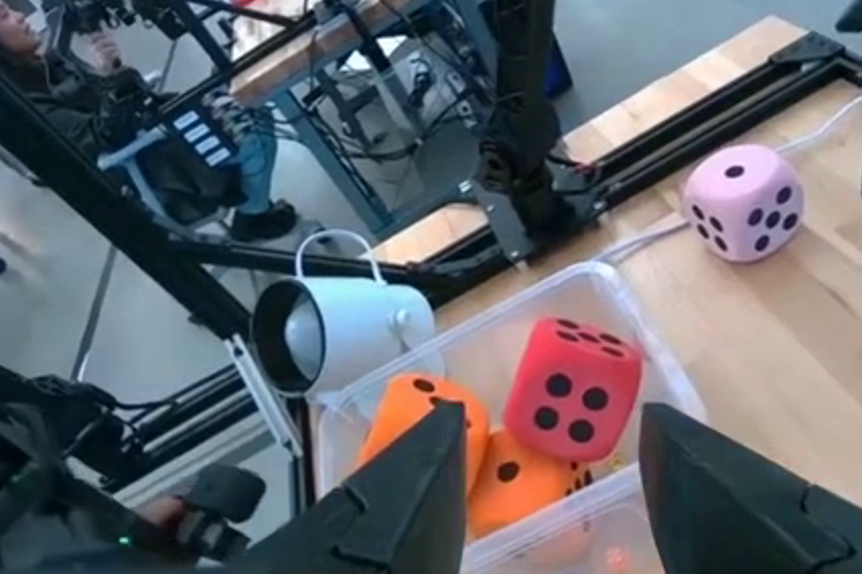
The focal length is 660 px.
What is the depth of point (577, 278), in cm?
51.0
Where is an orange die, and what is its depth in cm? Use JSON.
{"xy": [414, 390], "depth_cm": 47.7}
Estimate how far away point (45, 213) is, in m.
4.69
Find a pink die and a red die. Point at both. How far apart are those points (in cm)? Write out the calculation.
Pink die: at (743, 197), depth ≈ 57.5 cm
Red die: at (572, 396), depth ≈ 44.4 cm
Difference across the image ≈ 22.7 cm
Depth difference = 57.5 - 44.4 = 13.1 cm
Distance = √(difference across the image² + depth difference²) = √(22.7² + 13.1²) = 26.2 cm
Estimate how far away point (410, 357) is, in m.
0.52
